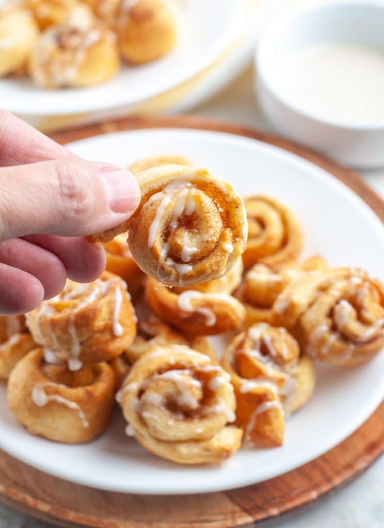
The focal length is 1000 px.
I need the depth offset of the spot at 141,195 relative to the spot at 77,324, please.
approx. -2.2 inches

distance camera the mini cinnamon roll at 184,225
approx. 10.7 inches

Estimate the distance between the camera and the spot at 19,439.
approx. 13.2 inches

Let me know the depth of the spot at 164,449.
approx. 12.9 inches

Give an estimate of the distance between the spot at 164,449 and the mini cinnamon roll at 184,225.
approx. 3.6 inches

